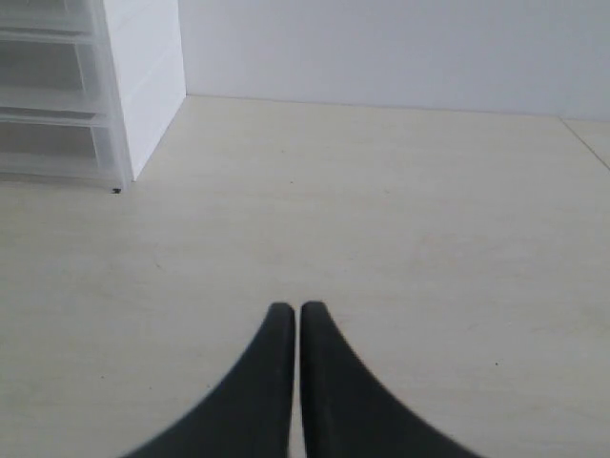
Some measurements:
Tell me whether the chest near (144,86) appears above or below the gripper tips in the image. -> above
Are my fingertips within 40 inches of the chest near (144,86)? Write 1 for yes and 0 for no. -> 1
